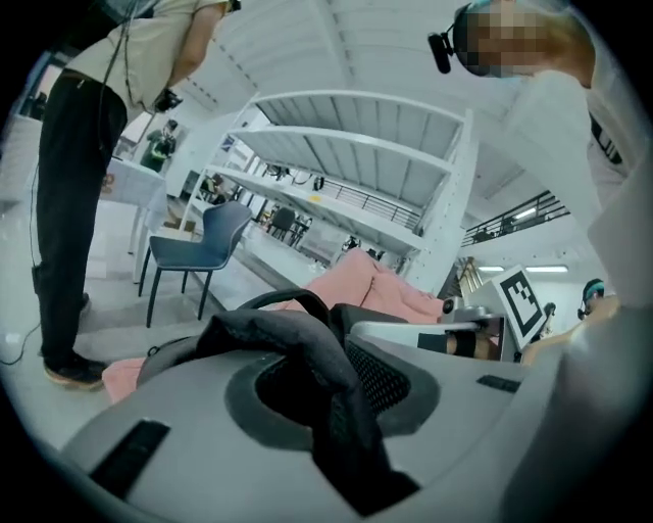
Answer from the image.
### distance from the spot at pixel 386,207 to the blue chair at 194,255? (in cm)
My estimate is 638.5 centimeters.

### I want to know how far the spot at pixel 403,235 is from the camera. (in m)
Looks like 0.613 meters.

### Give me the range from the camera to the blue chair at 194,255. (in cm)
Maybe 74.0 centimeters.

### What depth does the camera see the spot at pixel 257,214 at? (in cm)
562.7 centimeters or so.

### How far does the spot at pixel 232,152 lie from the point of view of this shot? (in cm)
The spot at pixel 232,152 sits about 347.7 centimeters away.

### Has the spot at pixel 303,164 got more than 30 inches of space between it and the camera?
yes

